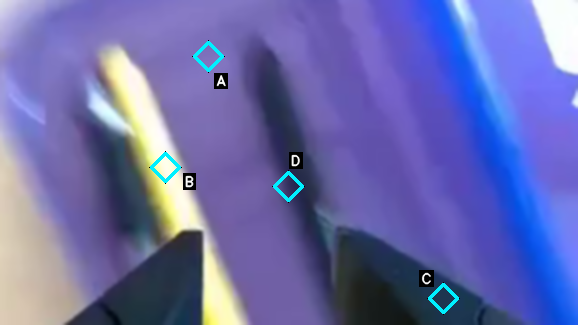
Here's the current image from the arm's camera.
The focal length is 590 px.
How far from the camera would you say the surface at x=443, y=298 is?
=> 7.9 cm from the camera.
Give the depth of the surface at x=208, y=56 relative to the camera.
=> Estimated at 20.6 cm.
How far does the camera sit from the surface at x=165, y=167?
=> 19.2 cm from the camera.
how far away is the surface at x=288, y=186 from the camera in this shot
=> It's 22.0 cm away.
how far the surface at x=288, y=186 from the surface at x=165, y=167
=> approx 5.0 cm
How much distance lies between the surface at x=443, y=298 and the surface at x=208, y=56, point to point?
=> My estimate is 14.7 cm.
